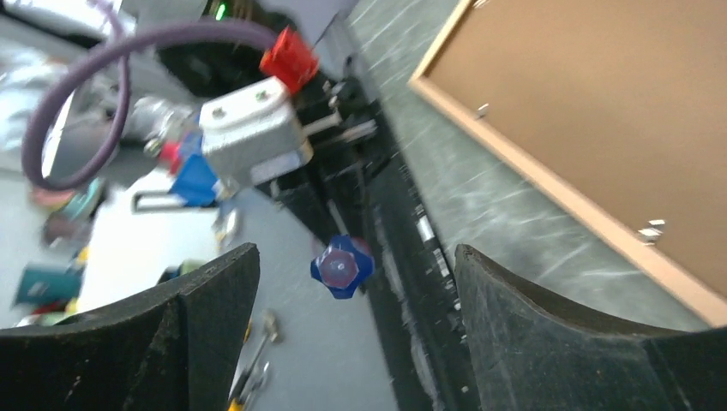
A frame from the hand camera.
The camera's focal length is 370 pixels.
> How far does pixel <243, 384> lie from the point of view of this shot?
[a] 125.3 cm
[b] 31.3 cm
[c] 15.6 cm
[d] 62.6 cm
d
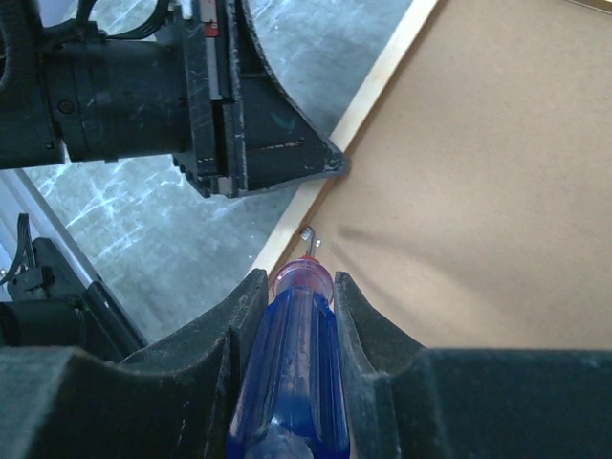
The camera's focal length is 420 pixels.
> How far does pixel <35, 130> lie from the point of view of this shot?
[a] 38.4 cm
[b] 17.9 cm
b
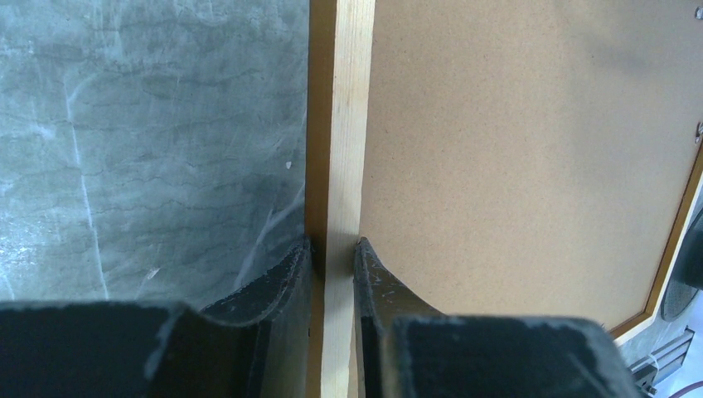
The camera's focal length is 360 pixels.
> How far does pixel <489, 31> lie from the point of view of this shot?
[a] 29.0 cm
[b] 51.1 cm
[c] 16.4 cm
c
